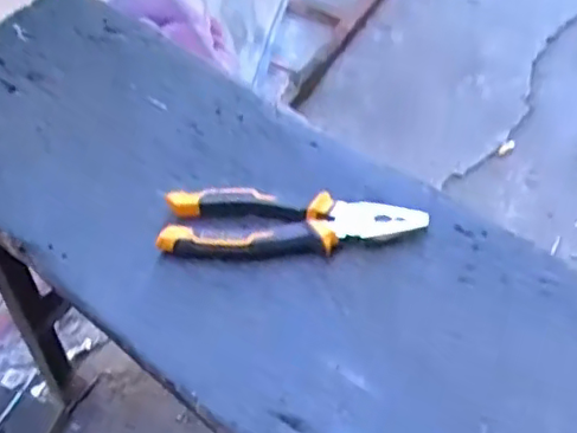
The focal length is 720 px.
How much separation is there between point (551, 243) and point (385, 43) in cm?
46.0

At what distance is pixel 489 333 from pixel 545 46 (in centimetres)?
86.1

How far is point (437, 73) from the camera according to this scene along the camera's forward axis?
3.936 feet

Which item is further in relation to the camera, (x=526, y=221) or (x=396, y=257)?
(x=526, y=221)

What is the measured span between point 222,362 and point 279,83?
2.521ft

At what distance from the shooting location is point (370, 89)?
47.14 inches

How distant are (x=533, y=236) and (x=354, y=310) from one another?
1.872ft

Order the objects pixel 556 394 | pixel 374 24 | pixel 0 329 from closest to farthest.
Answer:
pixel 556 394 < pixel 0 329 < pixel 374 24

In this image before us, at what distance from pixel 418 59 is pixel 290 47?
21.7 centimetres

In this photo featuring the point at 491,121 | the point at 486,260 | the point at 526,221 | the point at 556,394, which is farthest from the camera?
the point at 491,121

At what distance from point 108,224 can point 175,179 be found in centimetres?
6.6

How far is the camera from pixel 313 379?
48.2cm

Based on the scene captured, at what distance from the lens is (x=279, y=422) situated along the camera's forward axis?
1.522ft

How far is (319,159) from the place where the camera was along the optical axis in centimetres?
59.3

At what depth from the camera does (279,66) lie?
119.0 cm

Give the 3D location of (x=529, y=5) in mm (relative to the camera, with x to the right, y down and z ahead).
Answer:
(423, -372, 1272)

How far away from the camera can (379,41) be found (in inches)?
48.84

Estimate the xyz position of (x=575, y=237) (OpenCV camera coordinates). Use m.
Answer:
(0.398, 0.029, 1.001)

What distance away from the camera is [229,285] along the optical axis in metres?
0.53

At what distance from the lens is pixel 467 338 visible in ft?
1.62

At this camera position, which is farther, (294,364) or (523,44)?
(523,44)

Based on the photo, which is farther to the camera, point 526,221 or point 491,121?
point 491,121

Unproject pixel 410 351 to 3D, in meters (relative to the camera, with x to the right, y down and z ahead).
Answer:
(0.084, 0.093, 0.491)
